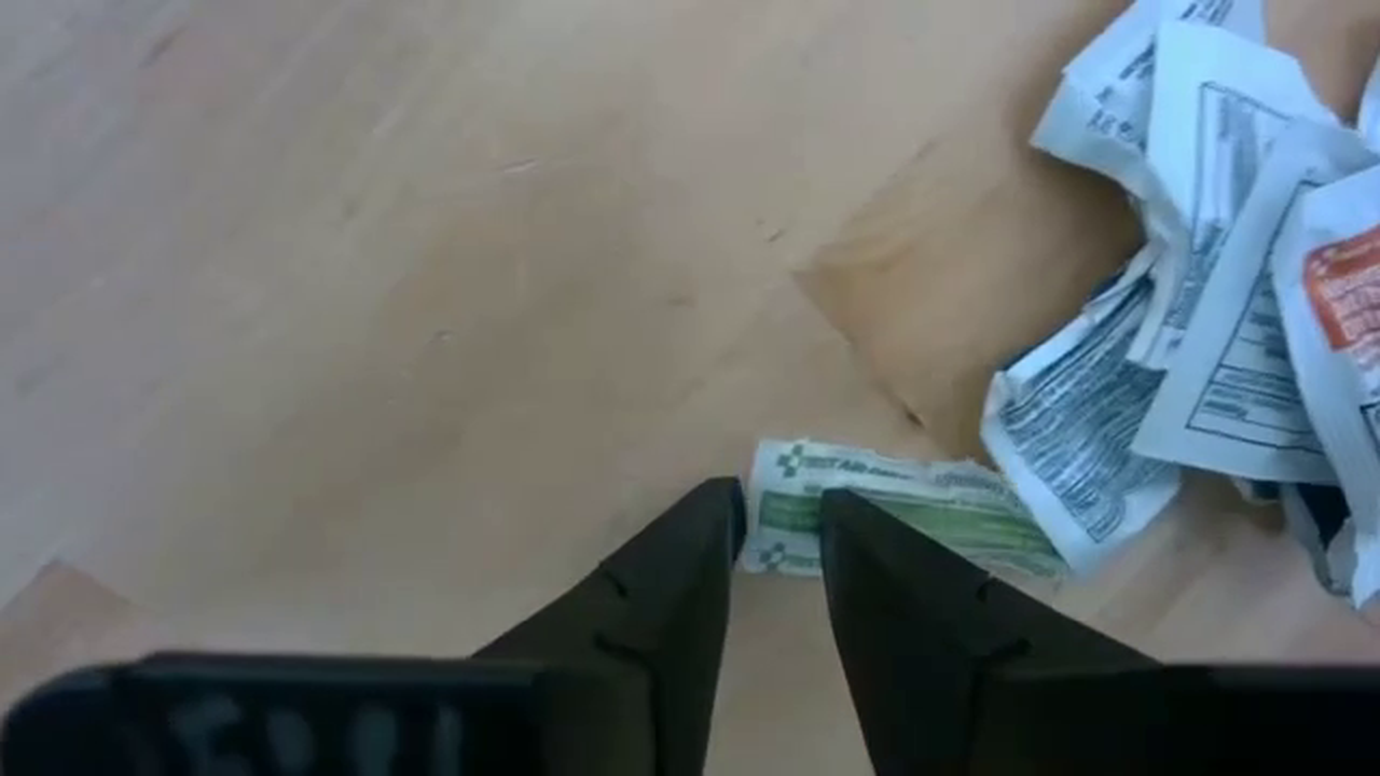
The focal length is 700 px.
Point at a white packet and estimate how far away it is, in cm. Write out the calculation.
Location: (1230, 423)
Edges: (1231, 474), (1279, 137)
Apparent size = sqrt((1279 - 1231)^2 + (474 - 137)^2) = 340 px
True size ≈ 4.2 cm
Distance = focal length * true size / apparent size = 700 * 4.2 / 340 = 8.6 cm
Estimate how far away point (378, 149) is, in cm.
7.2
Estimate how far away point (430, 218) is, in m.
0.075
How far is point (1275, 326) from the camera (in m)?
0.086
